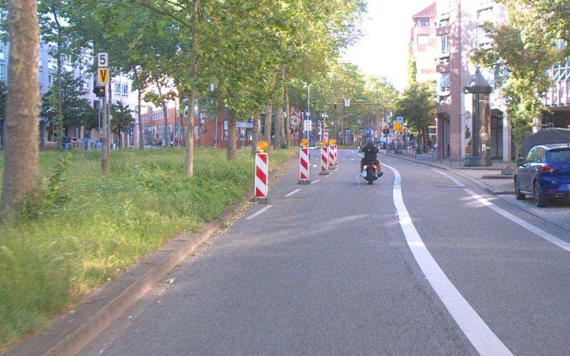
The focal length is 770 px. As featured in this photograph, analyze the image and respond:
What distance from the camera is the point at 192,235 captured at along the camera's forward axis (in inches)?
436

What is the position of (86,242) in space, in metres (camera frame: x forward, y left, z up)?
(8.19, 2.04, -0.63)

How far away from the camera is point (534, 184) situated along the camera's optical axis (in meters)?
18.5

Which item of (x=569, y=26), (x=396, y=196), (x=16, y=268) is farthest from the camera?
(x=569, y=26)

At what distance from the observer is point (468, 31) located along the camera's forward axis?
5320 centimetres

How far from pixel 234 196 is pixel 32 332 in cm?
1163

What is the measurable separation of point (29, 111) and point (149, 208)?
3.28m

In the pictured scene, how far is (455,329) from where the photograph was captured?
6279 mm

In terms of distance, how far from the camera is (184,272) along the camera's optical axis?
8.98m

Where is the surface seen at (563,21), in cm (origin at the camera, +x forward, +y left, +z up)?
(2294, -860, 460)

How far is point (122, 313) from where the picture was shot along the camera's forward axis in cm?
678

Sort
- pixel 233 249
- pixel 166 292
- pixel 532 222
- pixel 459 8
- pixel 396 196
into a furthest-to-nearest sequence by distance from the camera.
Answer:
1. pixel 459 8
2. pixel 396 196
3. pixel 532 222
4. pixel 233 249
5. pixel 166 292

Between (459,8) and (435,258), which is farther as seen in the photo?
(459,8)

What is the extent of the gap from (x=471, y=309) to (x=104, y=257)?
3775mm

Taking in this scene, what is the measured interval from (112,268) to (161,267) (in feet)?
2.24

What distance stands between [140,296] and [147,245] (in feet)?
5.97

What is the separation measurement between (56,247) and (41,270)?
142 centimetres

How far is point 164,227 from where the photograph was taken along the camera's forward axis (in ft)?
35.4

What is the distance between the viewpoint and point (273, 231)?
12913 millimetres

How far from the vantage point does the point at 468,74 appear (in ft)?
175

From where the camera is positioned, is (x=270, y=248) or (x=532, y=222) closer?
(x=270, y=248)

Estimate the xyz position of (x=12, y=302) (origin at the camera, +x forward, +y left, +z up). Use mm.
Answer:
(5957, 2015, -877)

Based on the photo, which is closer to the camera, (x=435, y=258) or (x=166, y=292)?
(x=166, y=292)
